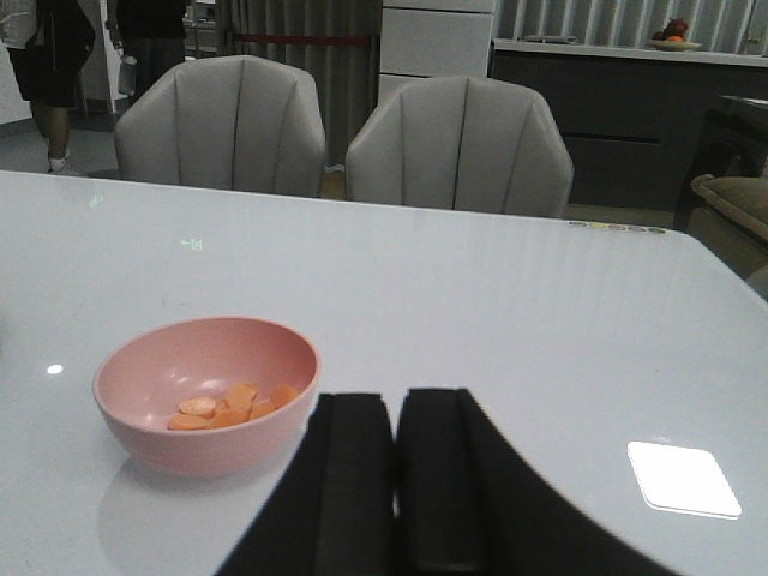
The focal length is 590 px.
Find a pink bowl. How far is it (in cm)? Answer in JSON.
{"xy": [183, 360], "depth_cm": 41.2}
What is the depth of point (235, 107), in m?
1.383
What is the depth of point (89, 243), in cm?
71.8
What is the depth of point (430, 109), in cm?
131.1
